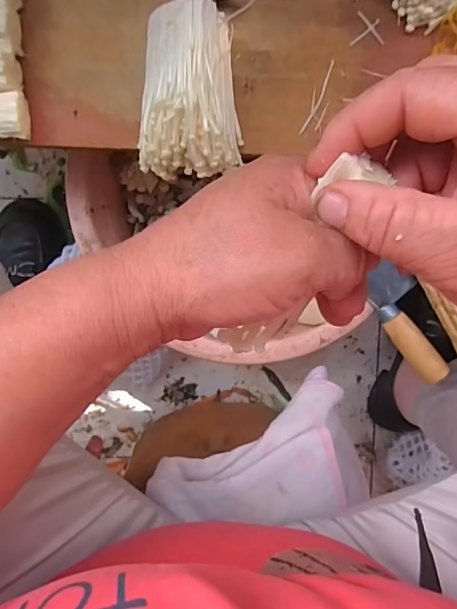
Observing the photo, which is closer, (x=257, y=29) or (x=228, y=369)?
(x=257, y=29)

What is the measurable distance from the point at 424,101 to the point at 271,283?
80mm

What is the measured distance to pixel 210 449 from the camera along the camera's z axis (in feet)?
1.538

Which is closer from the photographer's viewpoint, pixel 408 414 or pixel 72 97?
pixel 72 97

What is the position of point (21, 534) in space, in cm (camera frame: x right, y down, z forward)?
(-12.8, 14.2, 27.2)

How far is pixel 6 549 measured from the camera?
262mm

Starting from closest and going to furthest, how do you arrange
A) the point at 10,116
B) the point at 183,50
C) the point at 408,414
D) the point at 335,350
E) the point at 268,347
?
1. the point at 183,50
2. the point at 10,116
3. the point at 268,347
4. the point at 408,414
5. the point at 335,350

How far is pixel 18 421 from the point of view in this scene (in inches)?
6.64

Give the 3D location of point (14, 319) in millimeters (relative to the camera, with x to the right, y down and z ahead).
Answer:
(-80, 6, 166)

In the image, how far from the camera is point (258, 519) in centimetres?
43.2

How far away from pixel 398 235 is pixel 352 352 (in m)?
0.551

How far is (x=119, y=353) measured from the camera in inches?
7.07

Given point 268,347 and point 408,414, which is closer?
point 268,347

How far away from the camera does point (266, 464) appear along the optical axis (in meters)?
0.428

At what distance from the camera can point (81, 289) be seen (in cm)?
16.7

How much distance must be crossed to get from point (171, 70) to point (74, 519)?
327mm

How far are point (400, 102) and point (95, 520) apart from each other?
0.327 m

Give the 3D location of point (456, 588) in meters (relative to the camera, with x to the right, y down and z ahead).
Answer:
(0.152, 0.189, 0.295)

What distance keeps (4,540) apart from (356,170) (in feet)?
0.918

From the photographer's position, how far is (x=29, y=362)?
0.164 metres

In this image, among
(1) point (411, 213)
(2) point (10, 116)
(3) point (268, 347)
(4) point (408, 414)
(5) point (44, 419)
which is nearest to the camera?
(1) point (411, 213)

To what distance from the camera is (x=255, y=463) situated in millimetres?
425

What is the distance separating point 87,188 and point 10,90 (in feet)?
0.469
